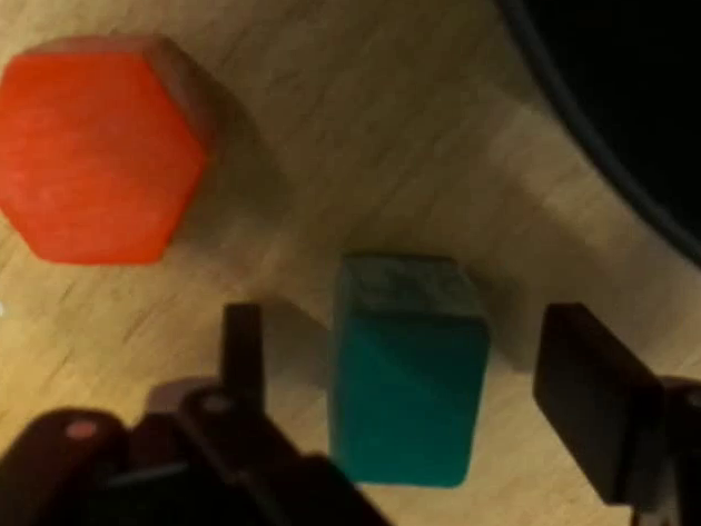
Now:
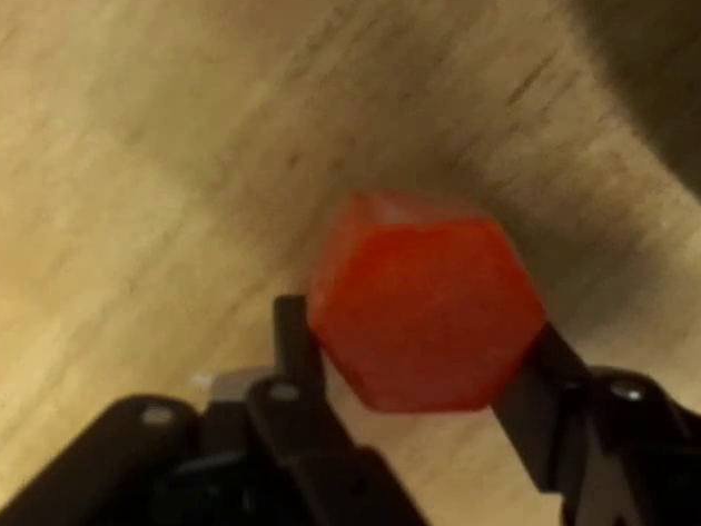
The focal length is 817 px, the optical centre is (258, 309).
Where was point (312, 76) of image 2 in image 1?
out of view
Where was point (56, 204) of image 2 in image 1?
out of view
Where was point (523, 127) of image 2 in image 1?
[306, 8]
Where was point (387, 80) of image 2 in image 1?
out of view
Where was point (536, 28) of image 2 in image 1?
out of view
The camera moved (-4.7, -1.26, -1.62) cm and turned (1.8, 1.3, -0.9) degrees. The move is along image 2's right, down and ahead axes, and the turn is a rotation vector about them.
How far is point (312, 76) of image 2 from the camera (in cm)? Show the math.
In image 1: out of view, so can't triangulate
Depth by eye ≈ 16.2 cm
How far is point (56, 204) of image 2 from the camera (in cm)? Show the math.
In image 1: out of view, so can't triangulate
Depth by eye ≈ 17.3 cm
